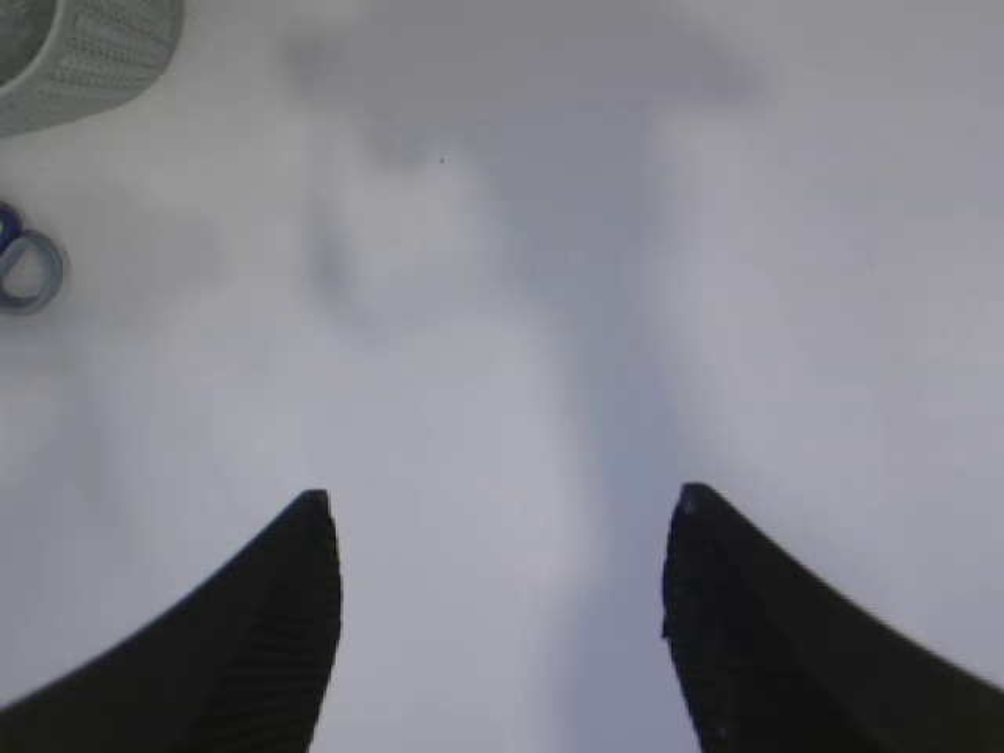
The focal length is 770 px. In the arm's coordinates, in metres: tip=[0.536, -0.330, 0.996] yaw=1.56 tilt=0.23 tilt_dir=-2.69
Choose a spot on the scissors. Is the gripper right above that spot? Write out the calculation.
Scissors: at (19, 243)
Spot straight below the gripper: (536, 304)
Error right in the image ≈ -0.210 m
Error up in the image ≈ 0.022 m
Image right, in the arm's axes = (cos(yaw), sin(yaw)) = (cos(1.56), sin(1.56)) = (0.011, 1.000)
Image up, in the arm's axes = (-sin(yaw), cos(yaw)) = (-1.000, 0.011)
Move = error right × image right + error up × image up = -0.210 × (0.011, 1.000) + 0.022 × (-1.000, 0.011) = (-0.024, -0.210) m
Target = tip + move = (0.536, -0.330) + (-0.024, -0.210) = (0.512, -0.540) m
Distance to move = √((-0.024)² + (-0.210)²) = 0.211 m
Lined up (within 0.02 m)? 0.211 ≥ 0.02, so no
